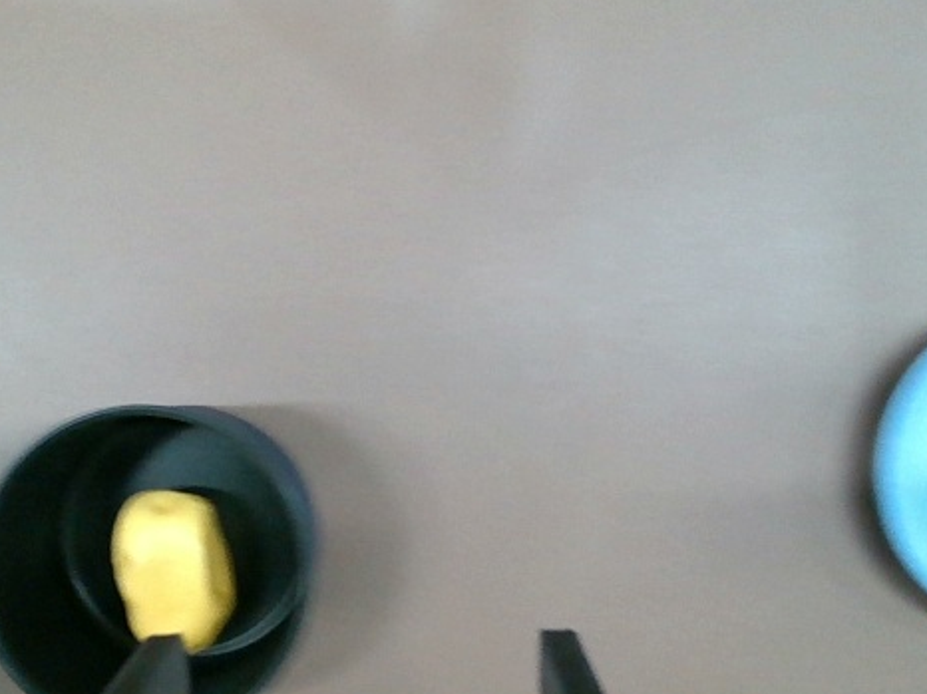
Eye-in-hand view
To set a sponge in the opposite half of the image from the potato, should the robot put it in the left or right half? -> right
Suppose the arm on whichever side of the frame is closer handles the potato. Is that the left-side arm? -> yes
